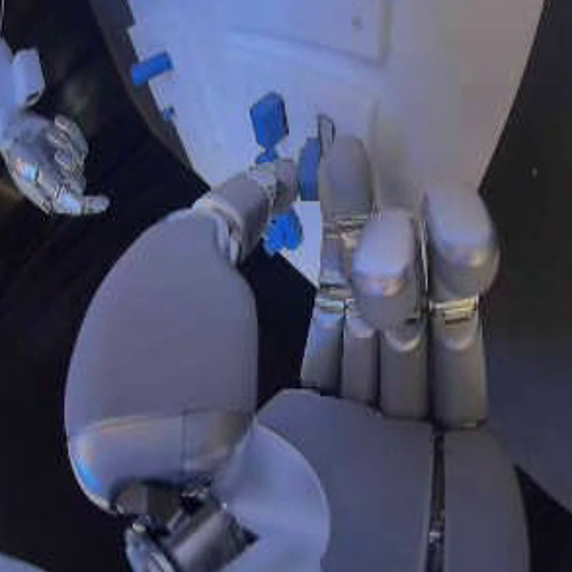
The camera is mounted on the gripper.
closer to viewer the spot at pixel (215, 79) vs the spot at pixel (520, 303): the spot at pixel (520, 303)
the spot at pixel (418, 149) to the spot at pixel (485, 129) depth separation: 1 inch
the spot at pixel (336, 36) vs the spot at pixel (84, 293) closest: the spot at pixel (336, 36)
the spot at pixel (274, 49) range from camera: 4 inches
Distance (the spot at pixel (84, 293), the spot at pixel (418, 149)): 40 inches
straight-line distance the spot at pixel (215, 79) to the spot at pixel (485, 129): 7 inches
